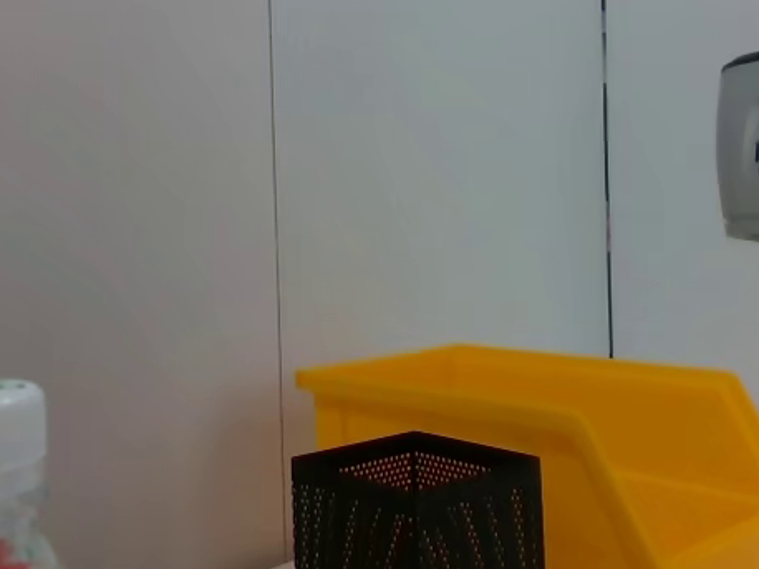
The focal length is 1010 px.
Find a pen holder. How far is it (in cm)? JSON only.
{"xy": [416, 528], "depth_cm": 35.1}
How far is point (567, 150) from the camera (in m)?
0.85
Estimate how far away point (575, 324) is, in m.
0.86
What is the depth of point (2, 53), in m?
0.49
